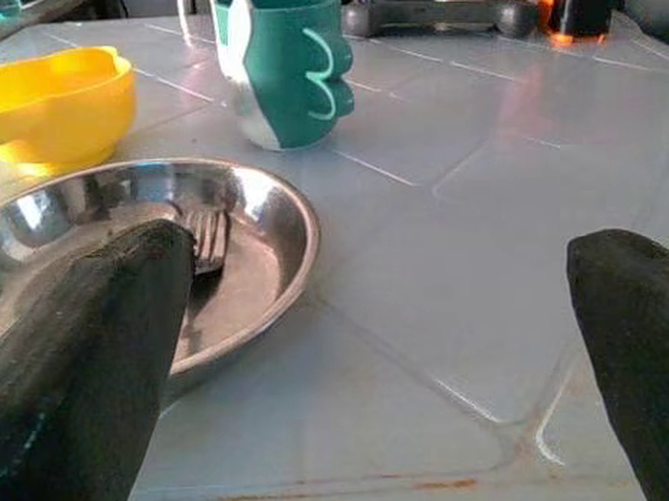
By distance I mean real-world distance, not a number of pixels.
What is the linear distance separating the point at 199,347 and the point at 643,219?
23.6cm

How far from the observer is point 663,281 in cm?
7.7

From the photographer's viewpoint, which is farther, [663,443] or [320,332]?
[320,332]

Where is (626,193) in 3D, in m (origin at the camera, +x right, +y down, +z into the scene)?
(0.167, -0.033, 0.328)

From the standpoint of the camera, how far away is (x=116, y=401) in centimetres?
6.9

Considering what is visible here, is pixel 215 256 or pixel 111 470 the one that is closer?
pixel 111 470

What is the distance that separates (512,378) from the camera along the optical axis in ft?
0.718

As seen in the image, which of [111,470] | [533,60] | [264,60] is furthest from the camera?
[533,60]

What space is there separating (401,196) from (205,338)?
148 millimetres

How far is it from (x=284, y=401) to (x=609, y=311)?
14.6cm

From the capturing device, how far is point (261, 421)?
206 mm

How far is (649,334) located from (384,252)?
208 mm

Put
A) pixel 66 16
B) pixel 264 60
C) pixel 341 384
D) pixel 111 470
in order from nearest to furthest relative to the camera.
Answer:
pixel 111 470 → pixel 341 384 → pixel 264 60 → pixel 66 16

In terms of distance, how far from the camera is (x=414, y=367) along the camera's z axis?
0.738 feet

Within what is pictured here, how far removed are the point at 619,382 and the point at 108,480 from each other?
7.1 cm

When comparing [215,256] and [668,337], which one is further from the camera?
[215,256]

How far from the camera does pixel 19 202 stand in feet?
0.891

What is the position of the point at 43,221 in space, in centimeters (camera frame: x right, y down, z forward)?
(-14.1, -1.5, 27.8)

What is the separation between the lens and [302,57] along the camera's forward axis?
1.095ft

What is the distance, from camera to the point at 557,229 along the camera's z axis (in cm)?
29.9

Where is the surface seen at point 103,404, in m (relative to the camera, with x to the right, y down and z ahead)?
(-0.026, 0.017, 0.066)

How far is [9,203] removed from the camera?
269 millimetres

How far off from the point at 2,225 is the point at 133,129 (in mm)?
177
